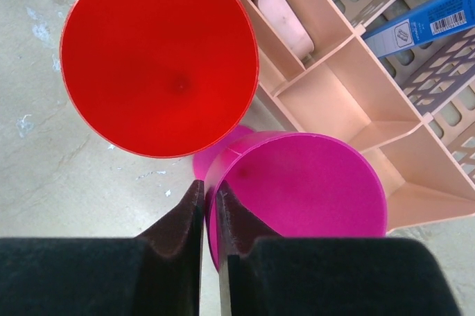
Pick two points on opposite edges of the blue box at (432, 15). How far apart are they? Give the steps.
Real size ~ 2.1 cm
Endpoints: (428, 1), (440, 37)
Size in pixels = sqrt((440 - 428)**2 + (37 - 1)**2) = 38 px
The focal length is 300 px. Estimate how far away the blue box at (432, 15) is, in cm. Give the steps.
Distance from the camera = focal length * real size / size in pixels = 300 * 2.1 / 38 = 16.6 cm
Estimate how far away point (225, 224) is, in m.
0.090
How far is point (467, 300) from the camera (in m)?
0.327
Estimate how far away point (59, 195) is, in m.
0.295
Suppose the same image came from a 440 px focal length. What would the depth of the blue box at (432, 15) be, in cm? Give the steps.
Distance from the camera = focal length * real size / size in pixels = 440 * 2.1 / 38 = 24.3 cm
